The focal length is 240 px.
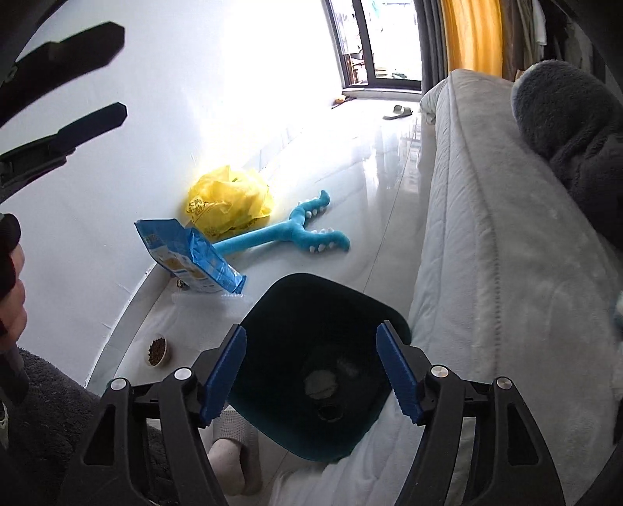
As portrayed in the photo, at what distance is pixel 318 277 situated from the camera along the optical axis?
348 mm

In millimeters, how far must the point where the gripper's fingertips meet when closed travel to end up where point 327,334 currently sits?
350

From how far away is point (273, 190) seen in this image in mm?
1017

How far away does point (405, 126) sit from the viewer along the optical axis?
1.181m

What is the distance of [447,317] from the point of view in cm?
16.0

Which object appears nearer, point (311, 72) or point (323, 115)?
point (311, 72)

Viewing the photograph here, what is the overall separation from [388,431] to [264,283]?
0.619m

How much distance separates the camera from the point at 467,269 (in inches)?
6.31

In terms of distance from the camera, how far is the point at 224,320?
0.662 metres

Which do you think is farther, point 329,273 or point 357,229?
point 357,229

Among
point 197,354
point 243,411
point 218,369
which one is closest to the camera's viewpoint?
point 218,369

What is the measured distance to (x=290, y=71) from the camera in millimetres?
1114

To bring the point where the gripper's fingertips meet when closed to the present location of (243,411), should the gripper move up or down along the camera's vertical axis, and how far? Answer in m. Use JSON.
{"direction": "down", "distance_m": 0.150}

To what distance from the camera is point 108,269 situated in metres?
0.595

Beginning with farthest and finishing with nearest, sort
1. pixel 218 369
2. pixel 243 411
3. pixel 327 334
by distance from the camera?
pixel 327 334
pixel 243 411
pixel 218 369

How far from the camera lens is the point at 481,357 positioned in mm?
103

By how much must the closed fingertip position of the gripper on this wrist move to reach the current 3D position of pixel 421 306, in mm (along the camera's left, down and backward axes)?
(-119, 11, -108)

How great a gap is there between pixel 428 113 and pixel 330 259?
0.961m

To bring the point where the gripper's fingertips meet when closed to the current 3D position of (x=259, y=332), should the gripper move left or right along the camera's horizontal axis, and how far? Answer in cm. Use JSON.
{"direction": "left", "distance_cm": 8.1}

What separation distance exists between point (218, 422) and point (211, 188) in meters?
0.778

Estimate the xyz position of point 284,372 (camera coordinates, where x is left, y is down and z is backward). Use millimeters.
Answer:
(58, 233, -470)

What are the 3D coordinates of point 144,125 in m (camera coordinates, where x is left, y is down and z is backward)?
(0.571, -0.471, -0.567)

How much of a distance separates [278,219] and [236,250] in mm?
202

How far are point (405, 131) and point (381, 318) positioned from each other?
125.8cm

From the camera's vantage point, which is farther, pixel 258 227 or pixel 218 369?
pixel 258 227

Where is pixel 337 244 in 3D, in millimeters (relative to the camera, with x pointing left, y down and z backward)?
(-80, -56, -738)
